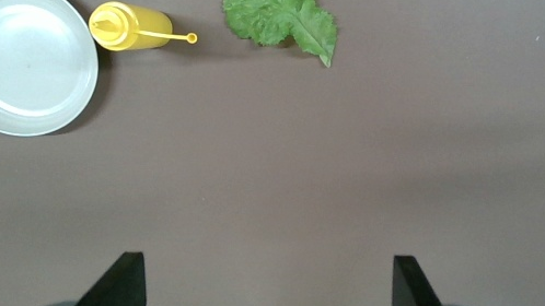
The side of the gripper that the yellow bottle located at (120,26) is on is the left.
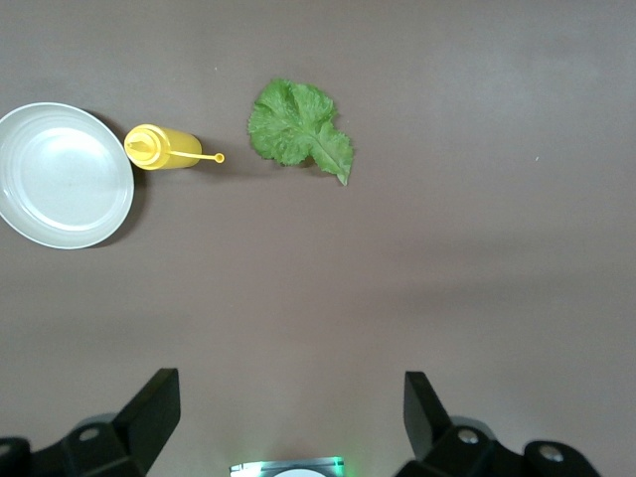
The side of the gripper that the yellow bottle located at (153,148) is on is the left.
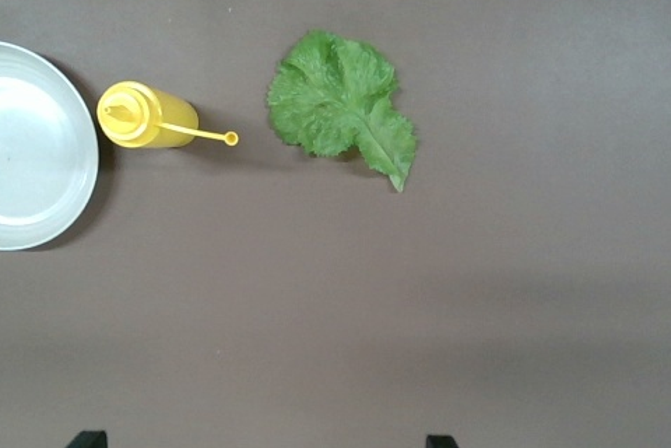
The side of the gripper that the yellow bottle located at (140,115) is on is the left.
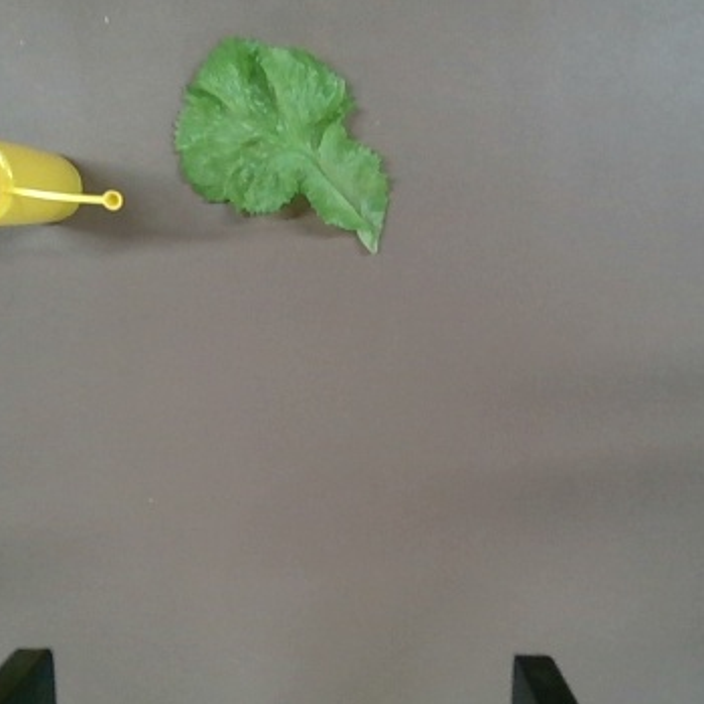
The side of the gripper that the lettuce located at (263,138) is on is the left.
